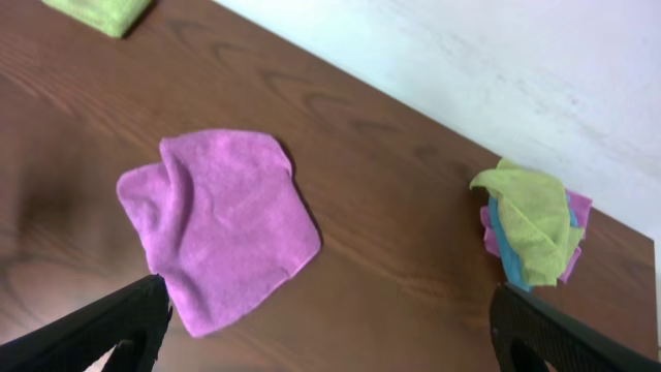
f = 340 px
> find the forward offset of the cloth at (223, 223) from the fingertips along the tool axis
Still 37.0 cm.
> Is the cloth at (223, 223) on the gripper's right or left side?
Left!
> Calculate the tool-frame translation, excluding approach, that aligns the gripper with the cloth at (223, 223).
Move 16.2 cm left and 19.7 cm down.
